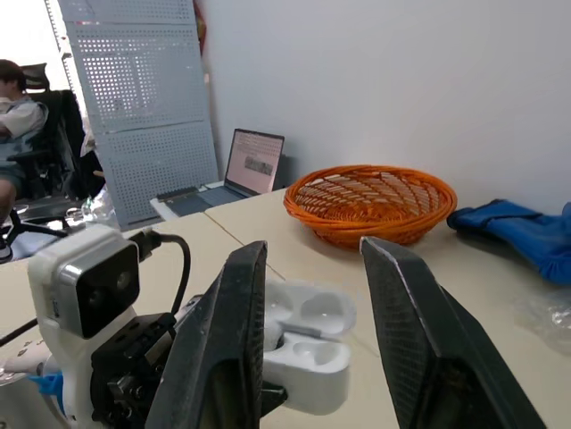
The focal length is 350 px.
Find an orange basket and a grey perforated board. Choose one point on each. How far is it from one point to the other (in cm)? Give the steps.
Orange basket: pixel (348, 203), depth ~ 69.7 cm
Grey perforated board: pixel (141, 75), depth ~ 133.0 cm
Gap in the image plane ~ 86.1 cm
Depth gap = 133.0 - 69.7 = 63.3 cm
Distance = sqrt(gap in the image plane**2 + depth gap**2) = sqrt(86.1**2 + 63.3**2) = 106.9 cm
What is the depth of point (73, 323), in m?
0.16
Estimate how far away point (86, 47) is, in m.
1.22
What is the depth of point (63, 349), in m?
0.17
